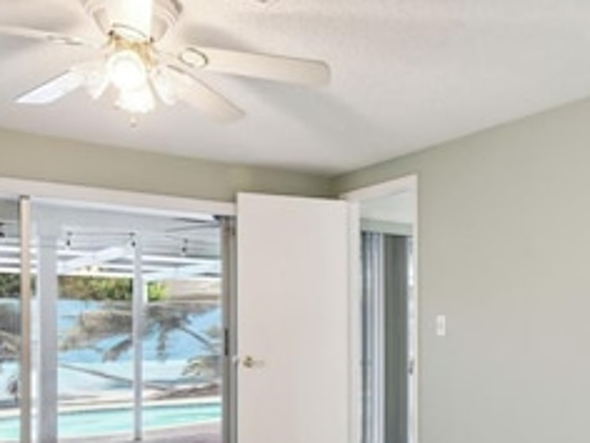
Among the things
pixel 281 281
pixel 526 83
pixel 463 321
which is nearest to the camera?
pixel 526 83

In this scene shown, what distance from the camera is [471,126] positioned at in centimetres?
386

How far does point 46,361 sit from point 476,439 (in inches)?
132

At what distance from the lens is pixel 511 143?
371 cm

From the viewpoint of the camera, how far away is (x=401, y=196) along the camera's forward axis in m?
5.22

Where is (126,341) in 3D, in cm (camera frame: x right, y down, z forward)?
(-138, 106, 583)

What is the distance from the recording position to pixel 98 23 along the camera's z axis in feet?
8.27

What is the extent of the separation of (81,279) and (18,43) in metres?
2.85

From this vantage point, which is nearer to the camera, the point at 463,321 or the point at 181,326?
the point at 463,321

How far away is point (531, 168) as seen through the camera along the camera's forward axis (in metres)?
3.56

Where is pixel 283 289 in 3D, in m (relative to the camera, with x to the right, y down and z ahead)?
(-0.05, 0.51, 4.80)

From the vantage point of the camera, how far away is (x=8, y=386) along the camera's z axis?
484 centimetres

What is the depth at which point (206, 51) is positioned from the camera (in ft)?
8.12

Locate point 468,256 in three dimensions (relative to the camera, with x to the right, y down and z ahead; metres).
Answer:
(1.07, 0.22, 3.93)

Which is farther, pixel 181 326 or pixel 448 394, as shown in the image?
pixel 181 326

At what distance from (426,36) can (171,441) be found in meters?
5.20

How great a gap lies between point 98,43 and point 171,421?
460 cm

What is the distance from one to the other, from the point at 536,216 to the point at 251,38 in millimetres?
1739

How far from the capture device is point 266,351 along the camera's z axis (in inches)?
185

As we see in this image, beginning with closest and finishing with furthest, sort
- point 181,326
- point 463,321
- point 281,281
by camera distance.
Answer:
point 463,321 < point 281,281 < point 181,326

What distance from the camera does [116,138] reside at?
4.48 meters

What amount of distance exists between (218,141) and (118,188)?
2.41 feet

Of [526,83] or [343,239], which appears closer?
[526,83]
